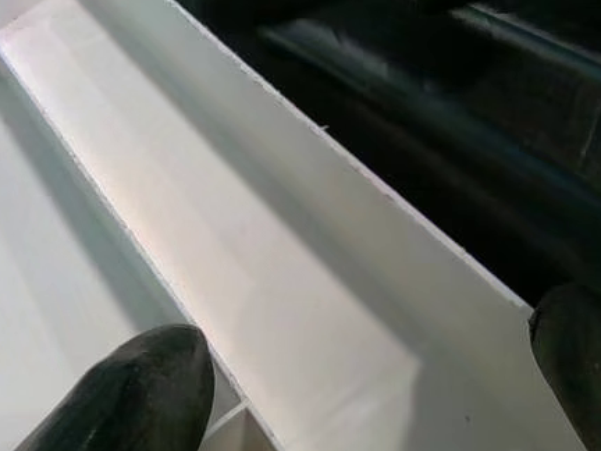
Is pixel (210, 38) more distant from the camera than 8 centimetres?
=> yes
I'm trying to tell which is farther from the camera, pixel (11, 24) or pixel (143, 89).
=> pixel (11, 24)
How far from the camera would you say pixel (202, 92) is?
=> 20.2 centimetres
